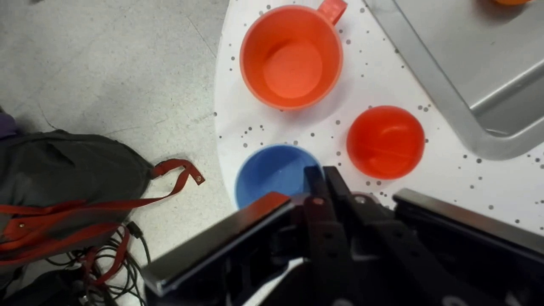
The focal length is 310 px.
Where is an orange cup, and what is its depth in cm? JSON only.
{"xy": [293, 63], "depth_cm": 20.5}
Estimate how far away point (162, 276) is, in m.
0.084
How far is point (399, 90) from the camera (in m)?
0.202
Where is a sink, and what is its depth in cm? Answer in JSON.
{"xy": [423, 63], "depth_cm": 19.6}
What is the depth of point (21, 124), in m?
0.864
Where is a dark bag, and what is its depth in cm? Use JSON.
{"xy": [72, 170], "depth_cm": 60.5}
